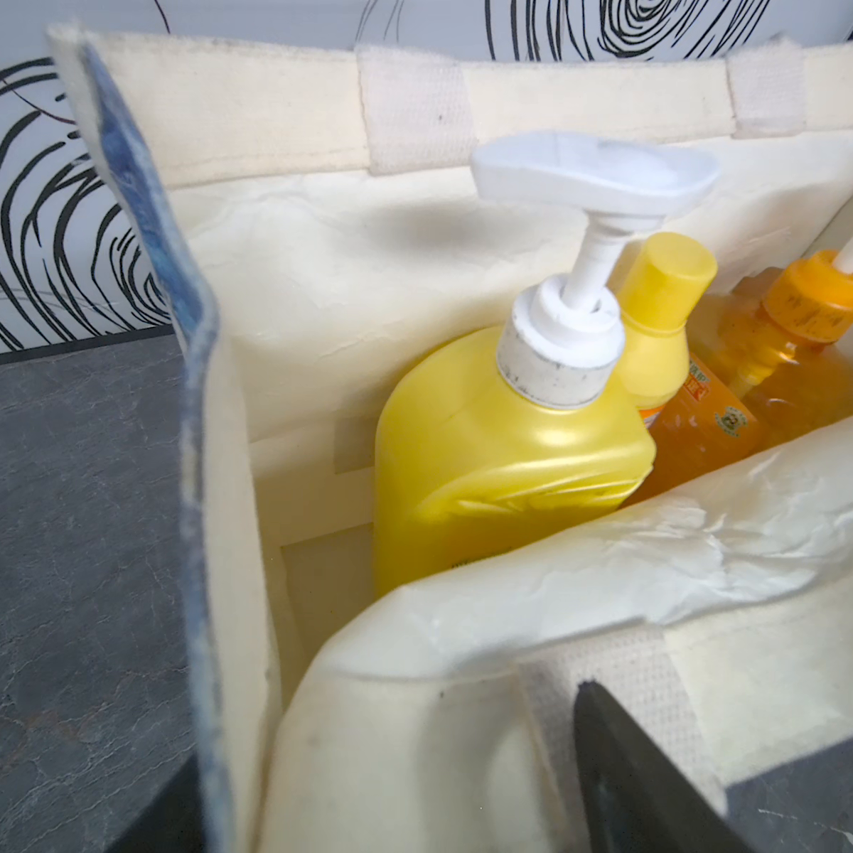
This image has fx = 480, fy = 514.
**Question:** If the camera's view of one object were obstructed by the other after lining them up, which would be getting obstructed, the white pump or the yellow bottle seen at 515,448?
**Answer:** the yellow bottle

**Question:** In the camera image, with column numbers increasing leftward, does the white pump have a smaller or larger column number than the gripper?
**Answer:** smaller

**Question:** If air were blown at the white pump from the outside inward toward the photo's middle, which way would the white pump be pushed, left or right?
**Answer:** left

